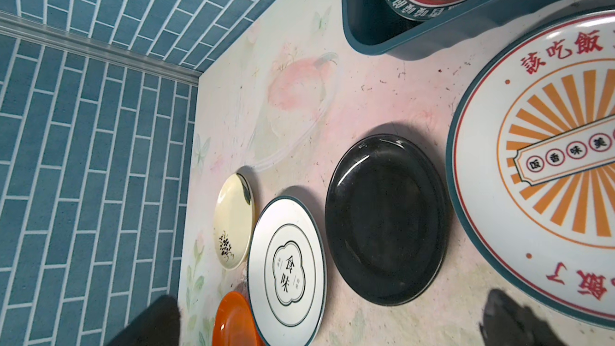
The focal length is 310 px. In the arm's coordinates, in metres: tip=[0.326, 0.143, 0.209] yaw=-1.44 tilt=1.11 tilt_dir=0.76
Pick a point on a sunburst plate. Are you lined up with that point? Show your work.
Sunburst plate: at (608, 167)
Spot straight below the gripper: (535, 274)
Offset right in the picture ~ 0.052 m
Offset up in the picture ~ 0.062 m
Picture right, in the arm's axes = (cos(yaw), sin(yaw)) = (cos(-1.44), sin(-1.44)) = (0.130, -0.991)
Picture up, in the arm's axes = (-sin(yaw), cos(yaw)) = (0.991, 0.130)
Move = offset right * picture right + offset up * picture up = 0.052 * (0.130, -0.991) + 0.062 * (0.991, 0.130) = (0.068, -0.043) m
Goal = tip + move = (0.326, 0.143) + (0.068, -0.043) = (0.394, 0.100) m
Length of the move = sqrt(0.068**2 + (-0.043)**2) = 0.080 m
Lined up (within 0.02 m)? 0.080 >= 0.02, so no
